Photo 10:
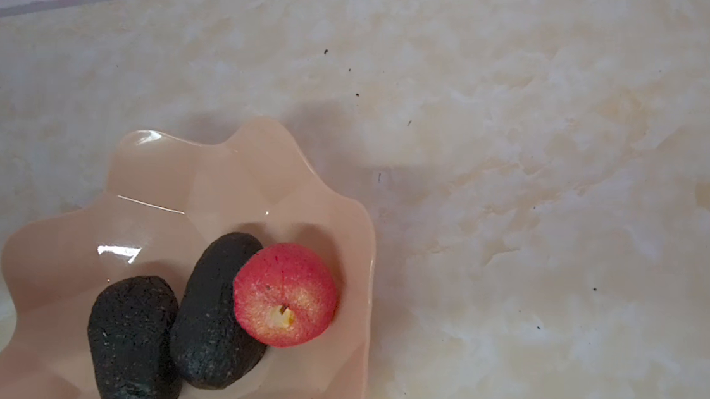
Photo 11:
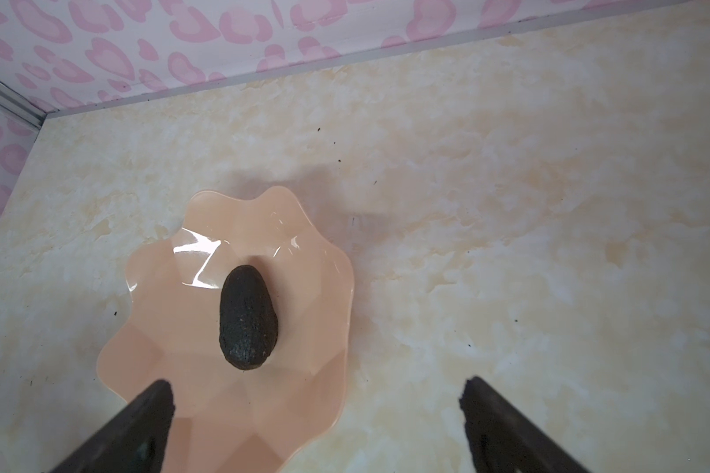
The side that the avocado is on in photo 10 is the left.
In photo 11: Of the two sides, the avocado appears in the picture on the left.
